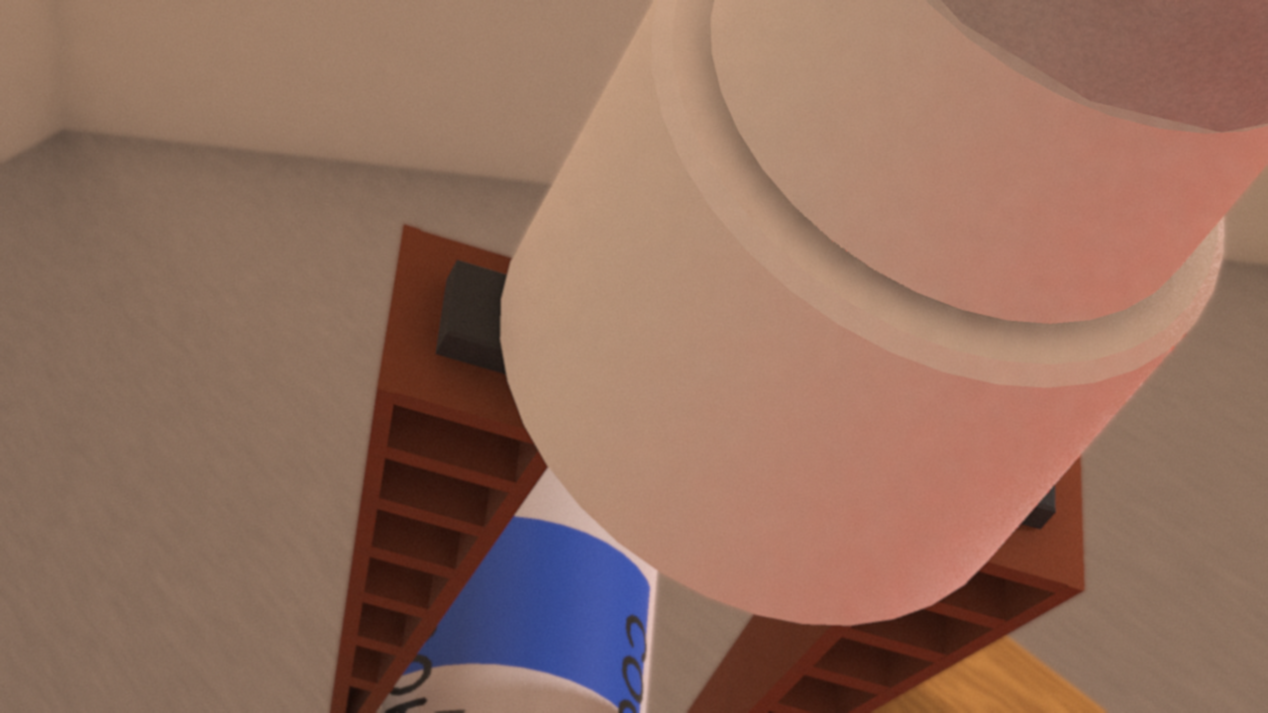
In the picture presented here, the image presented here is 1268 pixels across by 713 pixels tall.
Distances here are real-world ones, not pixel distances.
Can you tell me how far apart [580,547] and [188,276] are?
11.011 feet

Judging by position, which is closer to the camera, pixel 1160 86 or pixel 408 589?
pixel 1160 86

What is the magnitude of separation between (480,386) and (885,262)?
0.084m

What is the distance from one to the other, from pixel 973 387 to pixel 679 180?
0.045 m

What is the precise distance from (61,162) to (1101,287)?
4.054 metres

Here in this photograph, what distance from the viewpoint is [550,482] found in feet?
1.727

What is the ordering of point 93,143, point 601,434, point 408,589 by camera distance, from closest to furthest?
point 601,434, point 408,589, point 93,143

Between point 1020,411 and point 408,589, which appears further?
point 408,589

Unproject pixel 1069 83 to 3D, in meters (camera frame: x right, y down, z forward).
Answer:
(0.048, -0.030, 0.321)

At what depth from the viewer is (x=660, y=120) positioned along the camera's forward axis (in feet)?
1.188

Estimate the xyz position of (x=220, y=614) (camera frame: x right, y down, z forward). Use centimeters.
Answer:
(-41.0, 25.6, 286.2)

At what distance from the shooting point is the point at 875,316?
35.2 centimetres

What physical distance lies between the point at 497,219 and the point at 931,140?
3.769m

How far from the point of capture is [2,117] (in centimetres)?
427.3

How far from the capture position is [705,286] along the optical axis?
36.2 centimetres

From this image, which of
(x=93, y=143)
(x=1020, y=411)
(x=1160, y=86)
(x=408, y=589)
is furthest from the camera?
(x=93, y=143)

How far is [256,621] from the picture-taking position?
2850 millimetres

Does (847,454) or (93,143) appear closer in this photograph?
(847,454)

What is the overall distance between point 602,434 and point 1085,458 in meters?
2.966

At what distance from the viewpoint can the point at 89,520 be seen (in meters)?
3.069

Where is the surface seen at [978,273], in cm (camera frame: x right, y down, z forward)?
(4.2, -1.0, 34.9)

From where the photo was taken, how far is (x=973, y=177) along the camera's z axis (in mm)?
337

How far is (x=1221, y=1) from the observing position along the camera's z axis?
30.9cm
